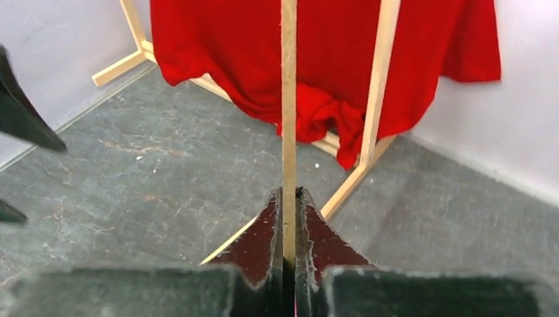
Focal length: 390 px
Prompt: How far is point <158, 21> from where the picture was taken in cm? No need to be exact. Leave out the unit.
Response: 53

Prompt: Distance between point <133, 243> and point <178, 79> please
Answer in cm. No need to be exact. Leave out the unit.
Response: 26

Prompt: Order point <300, 207> and point <137, 37> by distance to the camera: which is closest?
Response: point <300, 207>

Prompt: Point <178, 79> is how far from the camera in cm? No need to be exact. Leave out the unit.
Response: 57

Prompt: Looking at this photo, what's the depth of point <133, 243> in cm? No need to be exact. Leave out the unit.
Response: 60

Prompt: From where this photo was taken, how far away is point <210, 229> in cm? No need to be exact. Leave out the unit.
Response: 61

